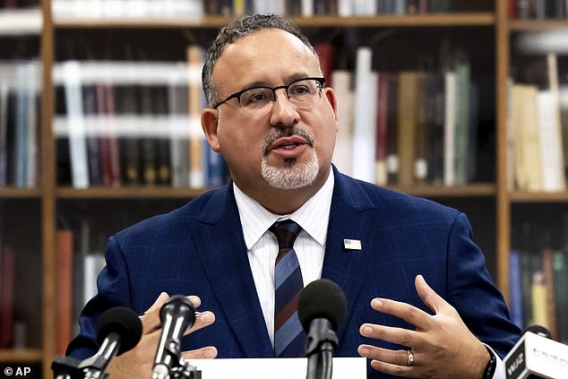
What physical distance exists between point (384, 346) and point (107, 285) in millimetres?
673

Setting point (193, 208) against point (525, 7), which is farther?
point (525, 7)

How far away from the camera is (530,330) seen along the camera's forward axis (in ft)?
10.0

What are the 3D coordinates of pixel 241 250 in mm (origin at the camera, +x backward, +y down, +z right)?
(-4180, 130, -91)

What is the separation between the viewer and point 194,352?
3504 mm

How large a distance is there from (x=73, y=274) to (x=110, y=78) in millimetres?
650

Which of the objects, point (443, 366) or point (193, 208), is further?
point (193, 208)

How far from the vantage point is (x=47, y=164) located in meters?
6.31

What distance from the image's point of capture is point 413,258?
13.5ft

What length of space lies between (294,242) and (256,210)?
158 mm

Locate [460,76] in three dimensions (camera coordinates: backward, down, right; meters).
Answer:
(-6.34, -0.36, 0.57)

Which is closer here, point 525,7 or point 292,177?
point 292,177

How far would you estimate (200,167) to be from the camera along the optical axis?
6.36 m

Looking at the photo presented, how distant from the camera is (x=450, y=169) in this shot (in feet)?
20.7

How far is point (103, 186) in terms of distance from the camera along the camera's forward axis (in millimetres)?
6359

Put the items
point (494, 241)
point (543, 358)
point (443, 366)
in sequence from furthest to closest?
point (494, 241) > point (443, 366) > point (543, 358)

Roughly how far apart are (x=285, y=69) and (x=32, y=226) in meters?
2.39

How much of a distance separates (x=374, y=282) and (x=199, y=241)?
0.45m

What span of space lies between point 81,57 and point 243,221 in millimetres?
2209

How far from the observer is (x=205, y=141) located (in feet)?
20.8

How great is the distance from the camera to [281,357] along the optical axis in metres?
3.88

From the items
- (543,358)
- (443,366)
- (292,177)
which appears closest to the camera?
(543,358)

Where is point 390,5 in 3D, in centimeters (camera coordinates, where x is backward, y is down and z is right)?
(-639, -60, 35)
